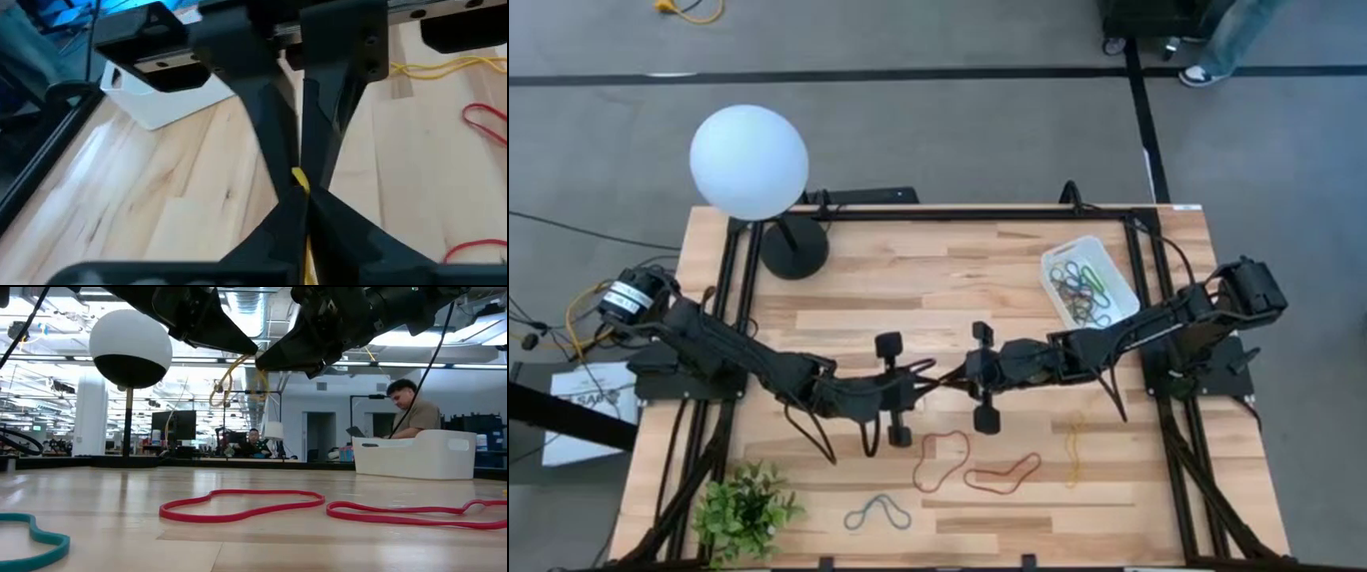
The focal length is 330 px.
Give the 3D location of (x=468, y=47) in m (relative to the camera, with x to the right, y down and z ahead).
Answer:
(0.098, -0.043, 0.139)

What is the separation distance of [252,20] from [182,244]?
9.46 inches

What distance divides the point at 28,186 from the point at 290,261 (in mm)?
504

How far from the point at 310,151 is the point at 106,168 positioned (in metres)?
0.381

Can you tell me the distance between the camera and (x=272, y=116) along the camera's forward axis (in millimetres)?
126

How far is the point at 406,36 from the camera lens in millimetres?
399

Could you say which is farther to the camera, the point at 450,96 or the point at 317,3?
the point at 450,96

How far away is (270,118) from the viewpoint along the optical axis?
0.416ft

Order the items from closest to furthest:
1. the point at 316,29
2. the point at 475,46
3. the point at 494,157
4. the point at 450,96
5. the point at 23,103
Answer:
the point at 316,29
the point at 475,46
the point at 494,157
the point at 450,96
the point at 23,103

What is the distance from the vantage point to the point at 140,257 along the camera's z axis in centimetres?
31.9

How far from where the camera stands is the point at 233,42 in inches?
4.96

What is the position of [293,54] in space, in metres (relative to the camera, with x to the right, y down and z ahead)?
(0.020, -0.042, 0.156)

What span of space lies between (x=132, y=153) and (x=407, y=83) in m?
0.350

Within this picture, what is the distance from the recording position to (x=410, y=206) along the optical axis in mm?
251

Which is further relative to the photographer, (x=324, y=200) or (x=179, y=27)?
(x=179, y=27)

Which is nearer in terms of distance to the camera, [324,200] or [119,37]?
[324,200]

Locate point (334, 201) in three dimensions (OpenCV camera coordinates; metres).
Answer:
(0.023, 0.017, 0.090)

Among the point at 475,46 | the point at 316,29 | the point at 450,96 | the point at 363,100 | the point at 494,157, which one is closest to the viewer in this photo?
the point at 316,29

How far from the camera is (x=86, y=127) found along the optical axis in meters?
0.530

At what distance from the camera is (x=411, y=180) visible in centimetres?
26.5

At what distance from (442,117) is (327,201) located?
0.264 m

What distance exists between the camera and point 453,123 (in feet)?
0.938

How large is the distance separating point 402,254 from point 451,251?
19.9 centimetres
